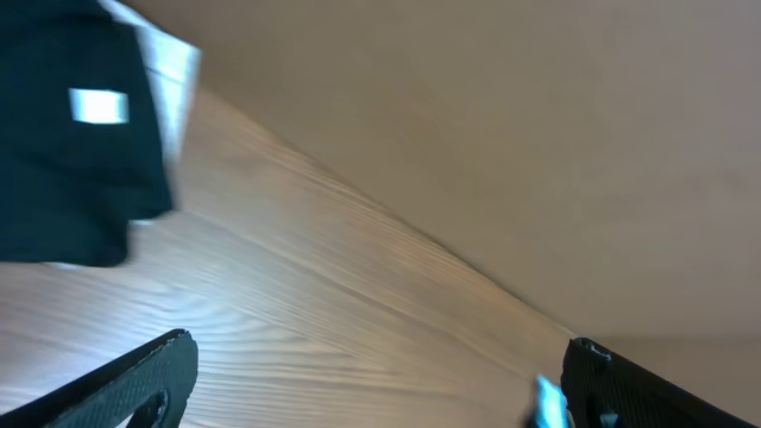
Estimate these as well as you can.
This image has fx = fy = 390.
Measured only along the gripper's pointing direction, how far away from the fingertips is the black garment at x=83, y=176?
It's 23.6 centimeters.

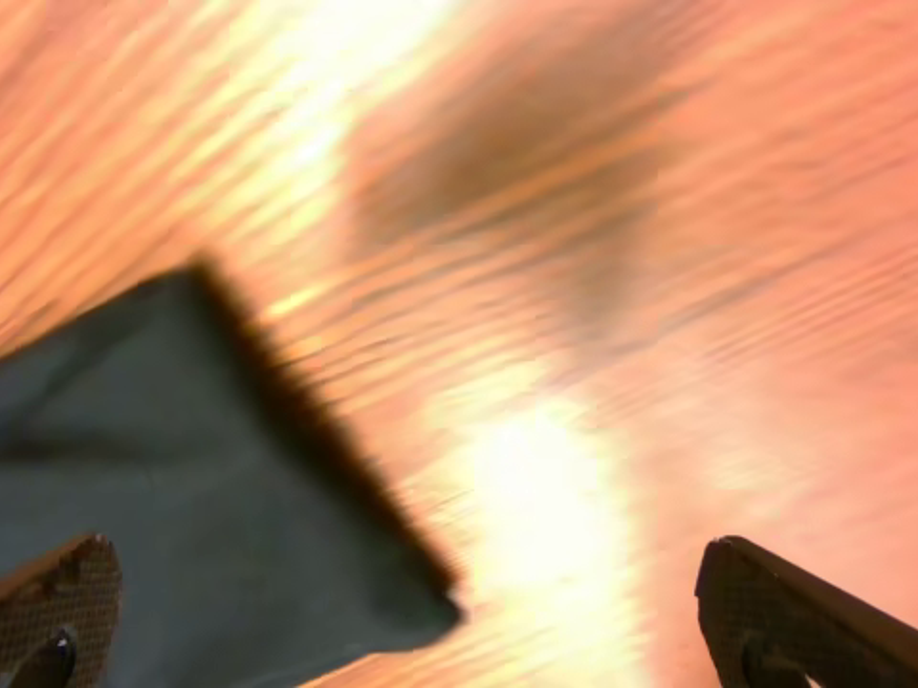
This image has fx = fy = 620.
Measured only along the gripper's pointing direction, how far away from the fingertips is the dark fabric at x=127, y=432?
It's 14.4 centimeters.

